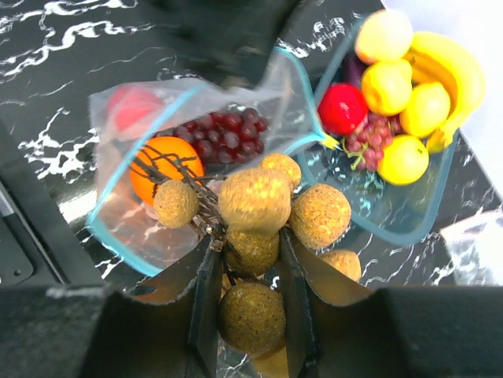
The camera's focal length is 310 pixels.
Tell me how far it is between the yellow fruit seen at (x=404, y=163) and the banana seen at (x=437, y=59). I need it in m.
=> I'd say 0.162m.
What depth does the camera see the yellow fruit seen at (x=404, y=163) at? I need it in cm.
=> It's about 48.0cm away.
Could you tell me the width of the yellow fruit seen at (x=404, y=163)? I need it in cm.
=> The yellow fruit seen at (x=404, y=163): about 7.0cm.
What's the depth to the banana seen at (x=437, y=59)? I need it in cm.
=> Maybe 46.0cm.
